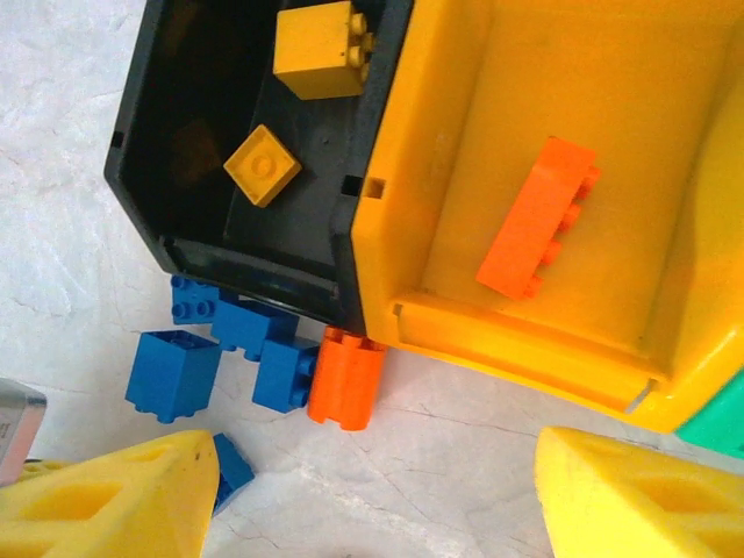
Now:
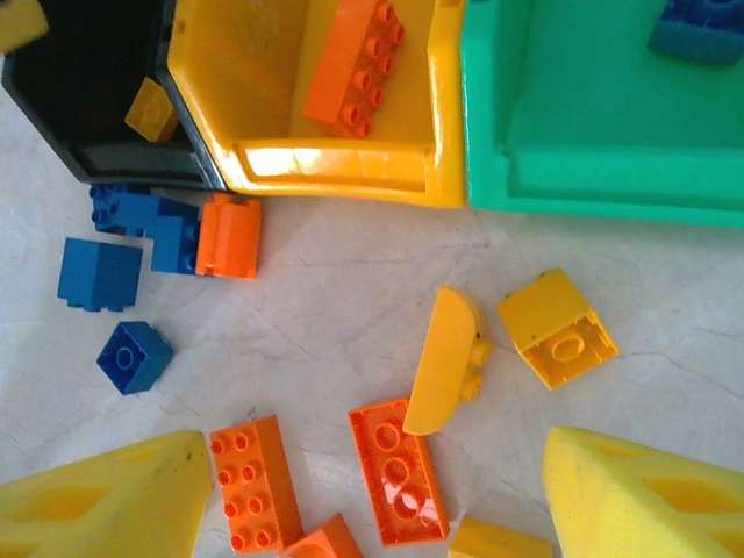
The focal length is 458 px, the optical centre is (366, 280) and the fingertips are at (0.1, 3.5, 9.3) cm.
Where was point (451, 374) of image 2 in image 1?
out of view
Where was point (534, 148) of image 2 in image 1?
out of view
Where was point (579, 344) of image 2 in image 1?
out of view
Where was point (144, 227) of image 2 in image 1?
[246, 346]
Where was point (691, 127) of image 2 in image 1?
out of view
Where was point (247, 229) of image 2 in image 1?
[372, 375]
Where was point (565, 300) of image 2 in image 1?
out of view
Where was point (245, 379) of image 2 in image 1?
[341, 523]
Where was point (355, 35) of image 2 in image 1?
[557, 200]
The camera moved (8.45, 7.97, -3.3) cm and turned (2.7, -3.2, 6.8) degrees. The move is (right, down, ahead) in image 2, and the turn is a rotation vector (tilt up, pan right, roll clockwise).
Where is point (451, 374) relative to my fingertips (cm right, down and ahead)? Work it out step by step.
In image 1: out of view, so can't triangulate
Depth by eye ≈ 18.4 cm
Right of the camera = (x - centre x) * depth / focal length = (451 - 366) * 18.4 / 458 = 3.4 cm
Down from the camera = (y - centre y) * depth / focal length = (374 - 280) * 18.4 / 458 = 3.8 cm
Offset = (right, down, depth) - fingertips = (3.4, 3.8, 18.4) - (0.1, 3.5, 9.3) = (3.3, 0.3, 9.1) cm
Between the fingers? no
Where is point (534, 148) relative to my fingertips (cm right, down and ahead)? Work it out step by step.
In image 1: out of view, so can't triangulate
Depth by eye ≈ 16.3 cm
Right of the camera = (x - centre x) * depth / focal length = (534 - 366) * 16.3 / 458 = 6.0 cm
Down from the camera = (y - centre y) * depth / focal length = (148 - 280) * 16.3 / 458 = -4.7 cm
Offset = (right, down, depth) - fingertips = (6.0, -4.7, 16.3) - (0.1, 3.5, 9.3) = (5.9, -8.2, 7.0) cm
Between the fingers? no
